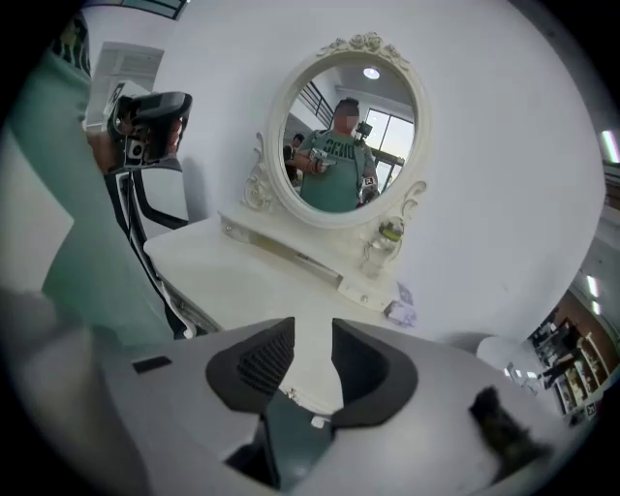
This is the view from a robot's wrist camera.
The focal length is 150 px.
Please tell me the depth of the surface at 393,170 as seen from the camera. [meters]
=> approx. 0.392m
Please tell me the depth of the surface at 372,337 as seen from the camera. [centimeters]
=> approx. 7.6cm
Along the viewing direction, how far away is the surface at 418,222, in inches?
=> approx. 15.9in
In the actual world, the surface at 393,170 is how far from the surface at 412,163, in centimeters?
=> approx. 6.3cm
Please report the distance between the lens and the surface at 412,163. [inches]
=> approx. 13.4in
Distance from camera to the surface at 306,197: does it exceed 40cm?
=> yes
